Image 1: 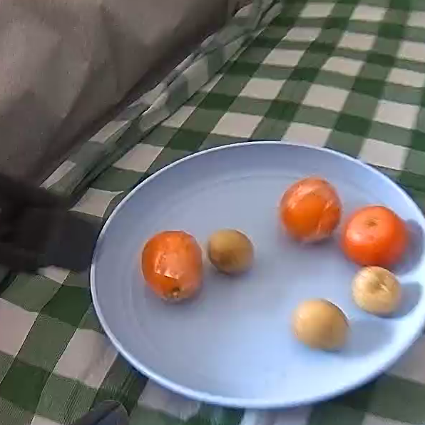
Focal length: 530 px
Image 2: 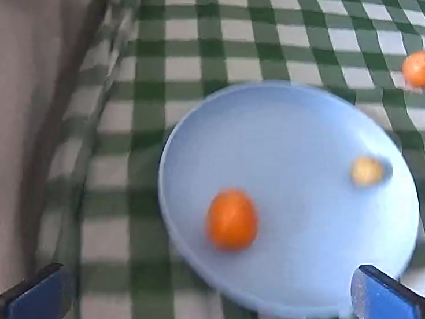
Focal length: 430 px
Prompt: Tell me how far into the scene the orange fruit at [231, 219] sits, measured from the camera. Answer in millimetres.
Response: 272 millimetres

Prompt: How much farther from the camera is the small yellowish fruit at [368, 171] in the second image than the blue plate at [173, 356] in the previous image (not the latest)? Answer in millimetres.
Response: 41 millimetres

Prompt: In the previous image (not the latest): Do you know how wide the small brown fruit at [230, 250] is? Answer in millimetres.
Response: 26 millimetres

